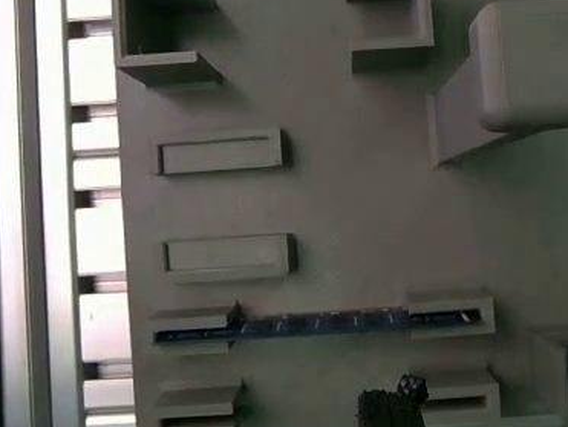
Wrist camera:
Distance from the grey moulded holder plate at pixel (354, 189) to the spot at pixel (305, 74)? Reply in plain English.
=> The distance separating the spot at pixel (305, 74) and the grey moulded holder plate at pixel (354, 189) is roughly 56 mm.
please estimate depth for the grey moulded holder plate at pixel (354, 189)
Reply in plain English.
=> Looking through the camera, the grey moulded holder plate at pixel (354, 189) is about 272 mm away.
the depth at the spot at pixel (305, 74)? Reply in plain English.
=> The spot at pixel (305, 74) lies at roughly 273 mm from the camera.
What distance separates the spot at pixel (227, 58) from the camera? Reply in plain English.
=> Along the camera's viewing axis, the spot at pixel (227, 58) is 277 mm out.
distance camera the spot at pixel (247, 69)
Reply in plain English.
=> From the lens, the spot at pixel (247, 69) is about 276 mm away.
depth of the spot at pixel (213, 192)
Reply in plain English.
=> As far as I can tell, the spot at pixel (213, 192) is 279 mm from the camera.
